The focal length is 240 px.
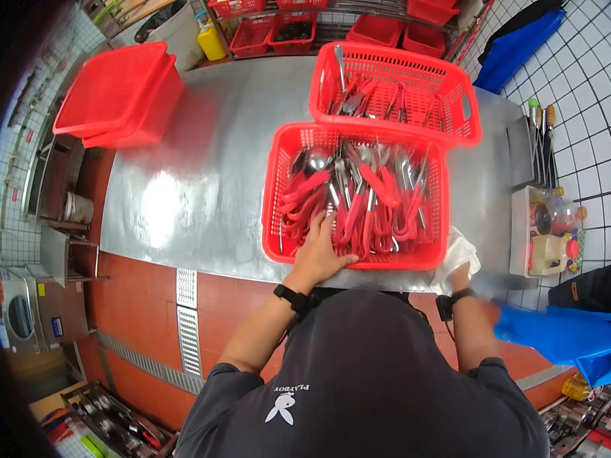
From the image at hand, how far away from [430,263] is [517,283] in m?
0.497

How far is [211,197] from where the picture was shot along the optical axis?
68.7 cm

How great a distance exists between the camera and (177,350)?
1.543 m

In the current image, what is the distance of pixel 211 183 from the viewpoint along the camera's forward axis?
691 mm

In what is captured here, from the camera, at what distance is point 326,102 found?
0.611 m

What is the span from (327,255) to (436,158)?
1.247 ft

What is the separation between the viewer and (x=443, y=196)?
0.493m

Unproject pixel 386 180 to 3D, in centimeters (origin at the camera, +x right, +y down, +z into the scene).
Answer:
(16.9, -10.5, 46.7)

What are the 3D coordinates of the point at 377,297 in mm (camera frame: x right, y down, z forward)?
(137, 133, 429)

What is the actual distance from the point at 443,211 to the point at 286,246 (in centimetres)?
39.7

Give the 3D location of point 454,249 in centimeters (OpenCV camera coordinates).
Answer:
(37.6, 5.0, 50.9)

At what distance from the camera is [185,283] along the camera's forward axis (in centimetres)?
157.4

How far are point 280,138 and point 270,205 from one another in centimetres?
16.9

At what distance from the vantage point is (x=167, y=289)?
61.43 inches

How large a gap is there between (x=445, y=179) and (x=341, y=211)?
275mm

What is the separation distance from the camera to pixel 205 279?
5.063ft

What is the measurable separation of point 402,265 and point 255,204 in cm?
43.8

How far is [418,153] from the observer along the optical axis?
54.9 cm
